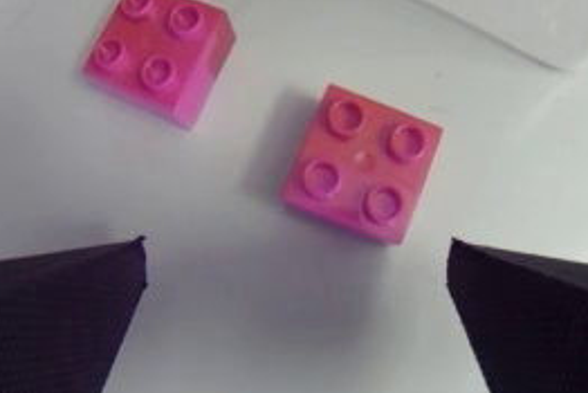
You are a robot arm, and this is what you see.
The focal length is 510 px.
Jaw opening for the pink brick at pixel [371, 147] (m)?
0.031
